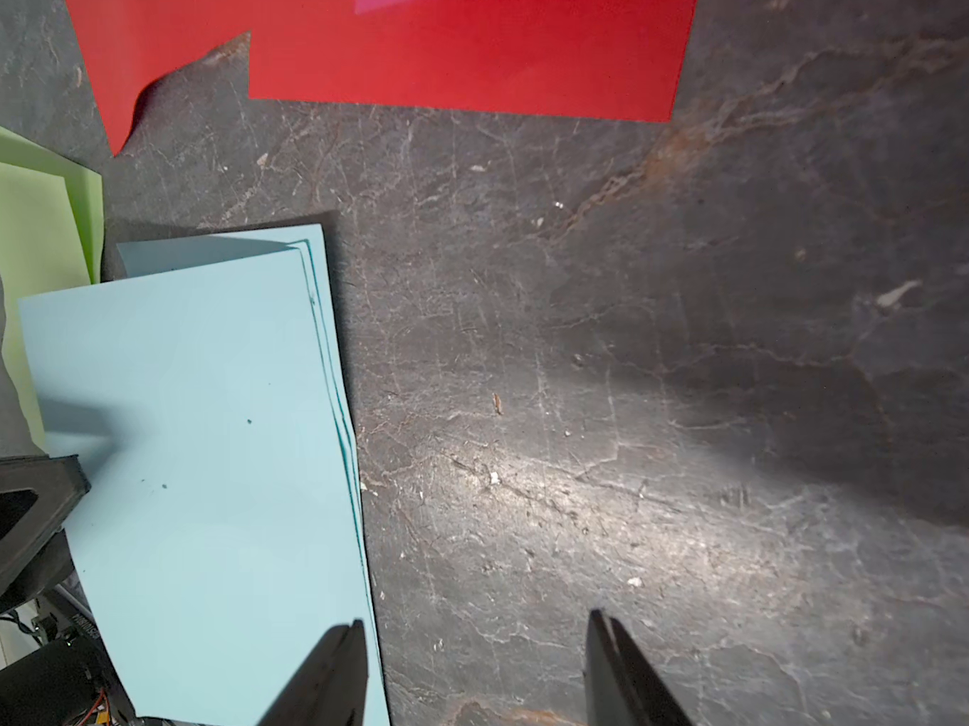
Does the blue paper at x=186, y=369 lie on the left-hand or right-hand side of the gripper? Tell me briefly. Looks like left.
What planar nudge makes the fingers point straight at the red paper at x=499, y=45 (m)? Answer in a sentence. Go 0.008 meters to the right and 0.109 meters up.
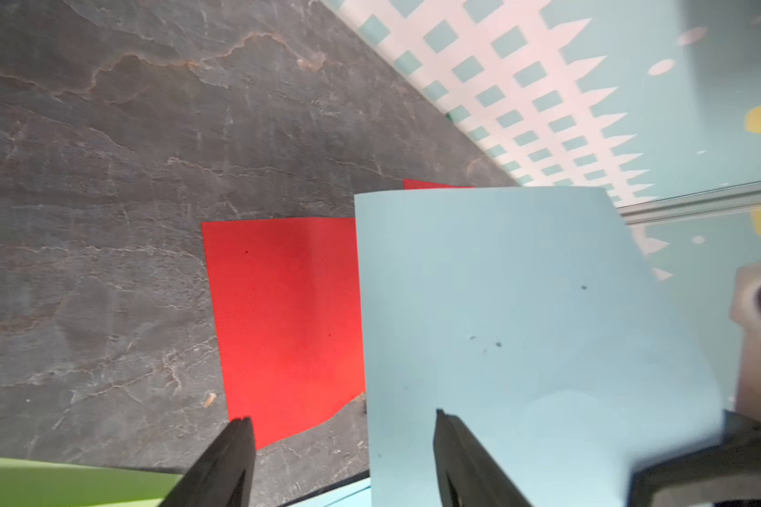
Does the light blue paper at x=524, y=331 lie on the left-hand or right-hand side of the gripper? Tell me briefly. Looks like right.
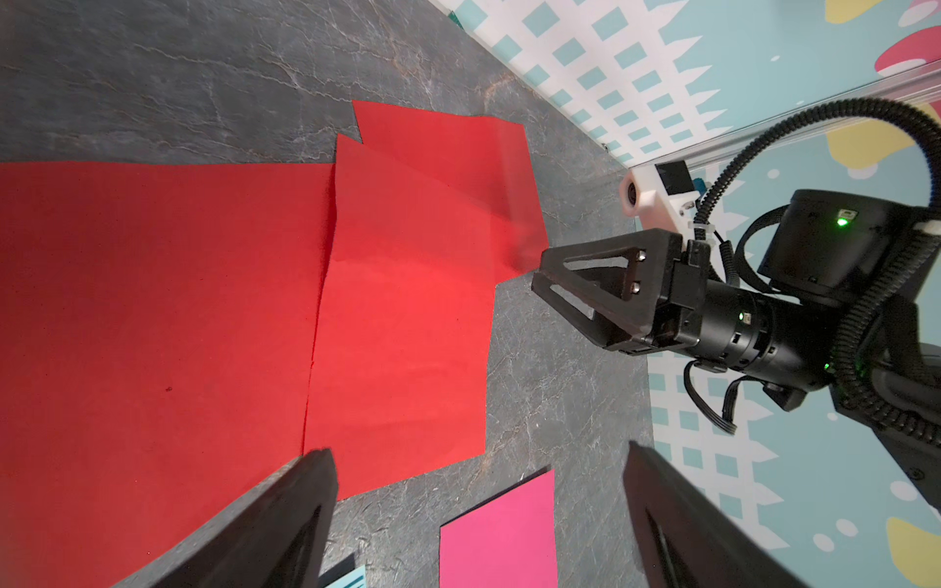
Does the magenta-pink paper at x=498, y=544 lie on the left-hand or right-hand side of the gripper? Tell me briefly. Looks like right.
